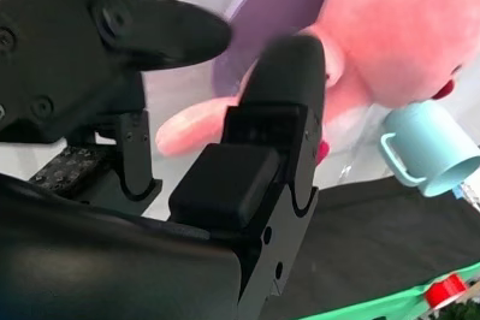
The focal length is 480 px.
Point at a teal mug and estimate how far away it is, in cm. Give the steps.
Pixel: (431, 154)
Opposite edges: (395, 174), (455, 122)
Apparent size = √((455 − 395)² + (174 − 122)²) = 79 px
Physical size ≈ 8.8 cm
Distance from the camera = focal length × physical size ÷ apparent size = 480 × 8.8 ÷ 79 = 53.5 cm
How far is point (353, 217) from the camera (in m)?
1.039
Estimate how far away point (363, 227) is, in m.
1.037
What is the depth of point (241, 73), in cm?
37.1
